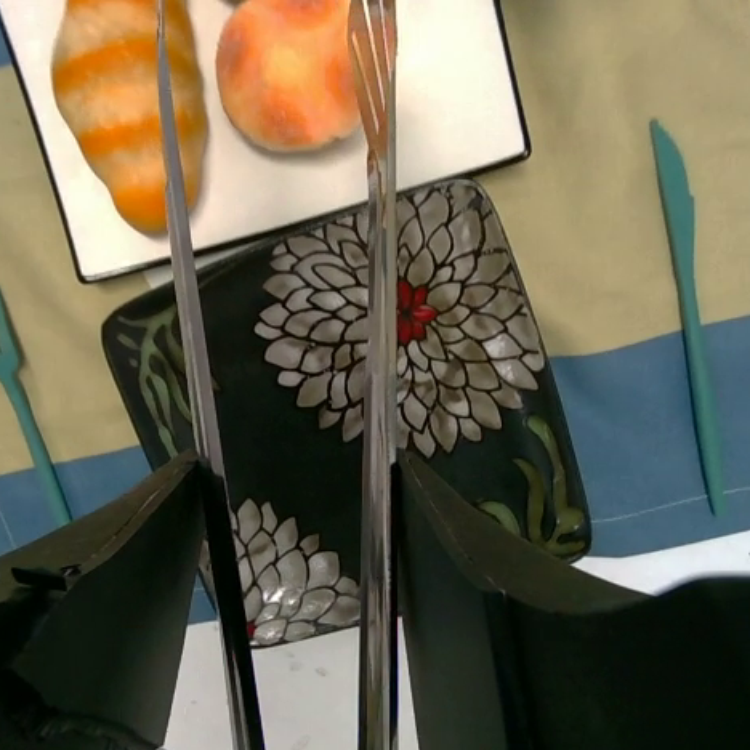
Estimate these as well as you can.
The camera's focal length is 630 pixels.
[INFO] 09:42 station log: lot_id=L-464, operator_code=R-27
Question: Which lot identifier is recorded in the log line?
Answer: The recorded lot identifier is L-464.

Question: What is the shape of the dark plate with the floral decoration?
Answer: Roughly square with rounded corners

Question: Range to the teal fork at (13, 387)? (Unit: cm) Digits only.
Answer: 33.2

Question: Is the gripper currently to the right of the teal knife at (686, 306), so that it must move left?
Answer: no

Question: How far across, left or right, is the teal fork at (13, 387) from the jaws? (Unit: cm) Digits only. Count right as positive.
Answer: -16.1

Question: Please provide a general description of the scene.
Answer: The photo looks down on a table setting with a yellowish-beige and blue cloth, a white plate holding bread-like items, and a dark plate decorated with pale flowers. Teal utensils lie to the left and right of the plates. Two dark gripper fingers with long metallic utensils extend across the view from the bottom.

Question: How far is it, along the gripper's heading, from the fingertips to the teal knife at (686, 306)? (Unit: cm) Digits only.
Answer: 13.3

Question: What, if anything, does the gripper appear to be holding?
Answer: The gripper appears to be holding two long metallic utensils, one of which has fork tines.

